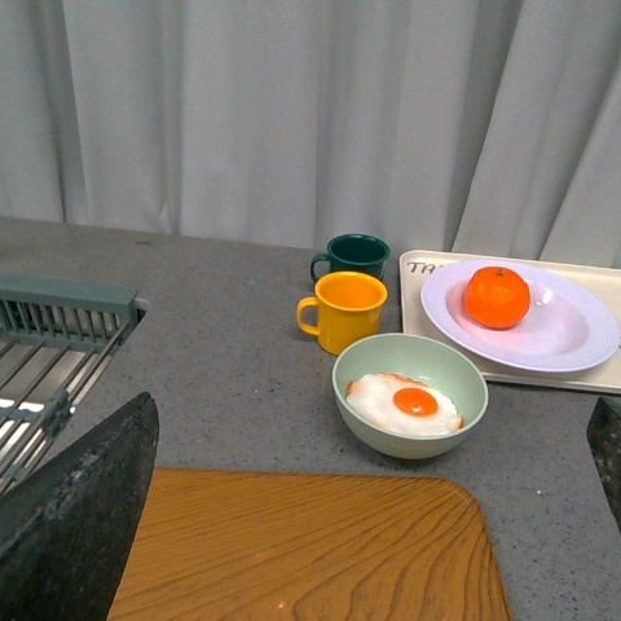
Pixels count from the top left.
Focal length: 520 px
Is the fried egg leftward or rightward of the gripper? Right
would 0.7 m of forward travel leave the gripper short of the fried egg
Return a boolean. False
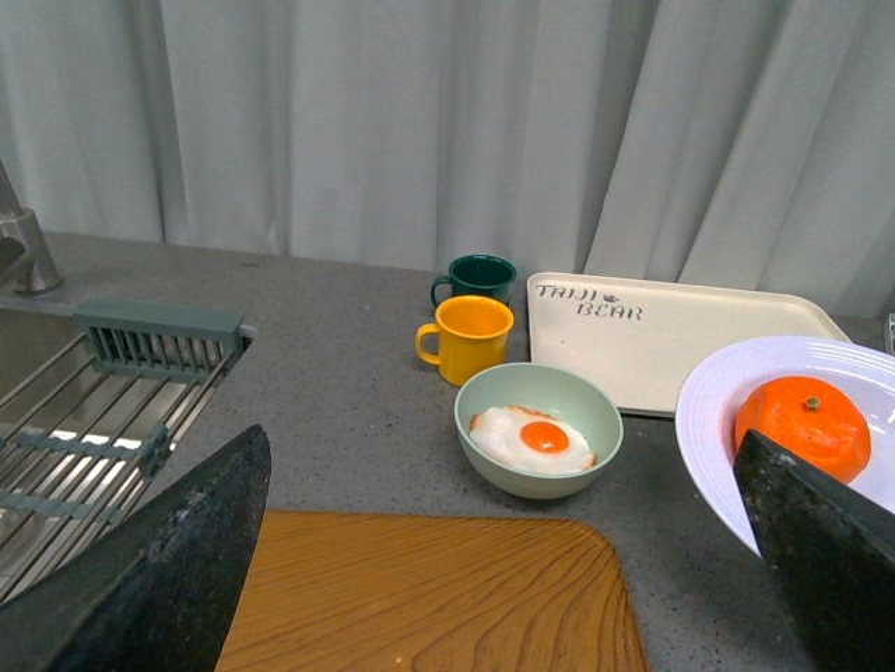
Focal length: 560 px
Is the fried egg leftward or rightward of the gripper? Right
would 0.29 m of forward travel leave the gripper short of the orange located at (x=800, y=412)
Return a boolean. False
